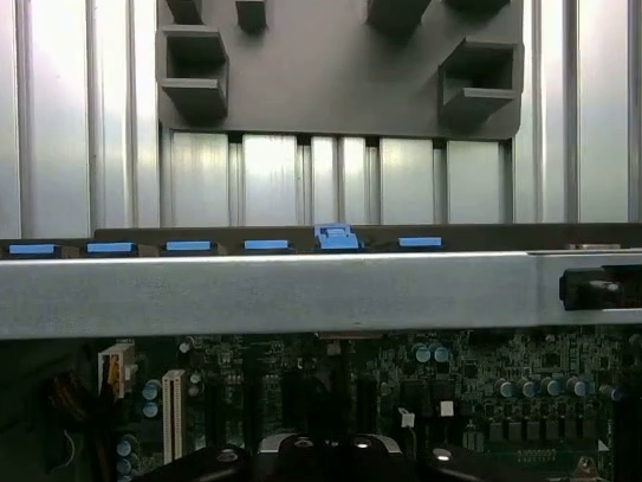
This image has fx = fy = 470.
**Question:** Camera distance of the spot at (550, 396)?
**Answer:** Around 256 mm.

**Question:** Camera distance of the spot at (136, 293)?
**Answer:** Around 97 mm.

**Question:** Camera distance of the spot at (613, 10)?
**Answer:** Around 292 mm.

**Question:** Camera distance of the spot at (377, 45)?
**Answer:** Around 277 mm.

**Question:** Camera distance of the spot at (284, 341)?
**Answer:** Around 249 mm.

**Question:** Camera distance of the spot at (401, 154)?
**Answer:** Around 279 mm.

